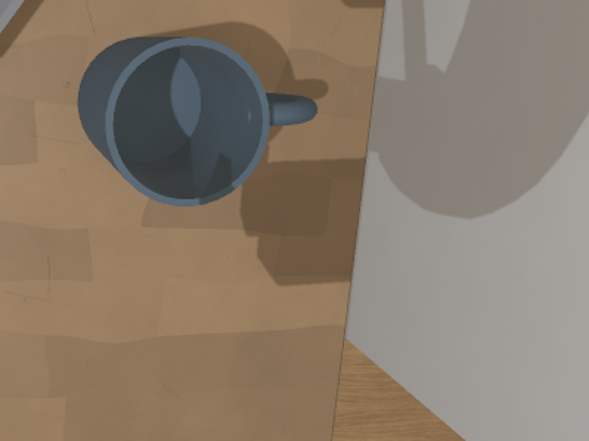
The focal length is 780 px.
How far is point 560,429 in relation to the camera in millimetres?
722

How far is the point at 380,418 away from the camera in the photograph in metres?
1.468

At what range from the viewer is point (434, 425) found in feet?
4.974

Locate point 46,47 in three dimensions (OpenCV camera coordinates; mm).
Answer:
(-123, -86, 375)

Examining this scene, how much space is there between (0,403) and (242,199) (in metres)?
0.173

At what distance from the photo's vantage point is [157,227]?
41.8 cm

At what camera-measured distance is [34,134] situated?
38.3cm

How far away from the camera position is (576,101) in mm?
710

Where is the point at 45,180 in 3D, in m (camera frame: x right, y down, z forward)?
(-0.129, -0.021, 0.390)

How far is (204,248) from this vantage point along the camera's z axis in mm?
430

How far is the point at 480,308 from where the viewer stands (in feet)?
2.722
